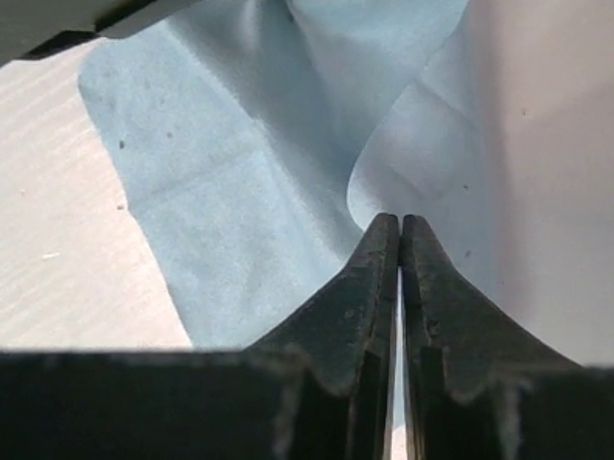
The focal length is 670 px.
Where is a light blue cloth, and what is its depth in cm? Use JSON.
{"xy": [283, 115], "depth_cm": 17.9}
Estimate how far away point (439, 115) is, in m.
0.172
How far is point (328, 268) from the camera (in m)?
0.176
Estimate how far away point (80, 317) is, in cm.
19.2
